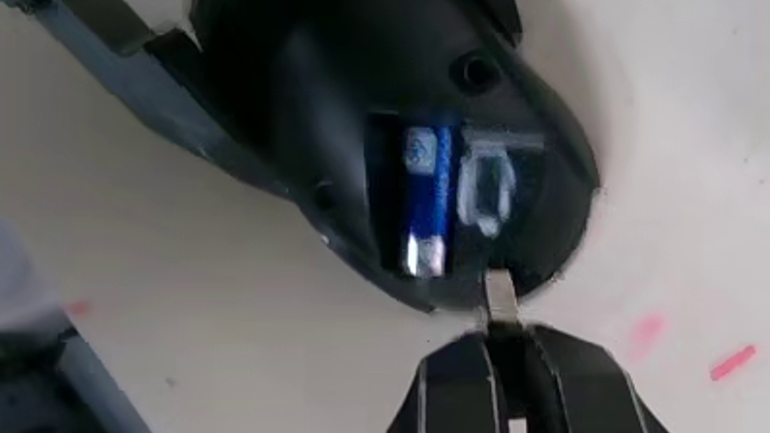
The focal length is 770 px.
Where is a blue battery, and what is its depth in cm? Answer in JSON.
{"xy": [426, 145], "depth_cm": 15.6}
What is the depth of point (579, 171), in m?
0.162
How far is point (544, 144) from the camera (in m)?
0.157
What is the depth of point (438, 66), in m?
0.152
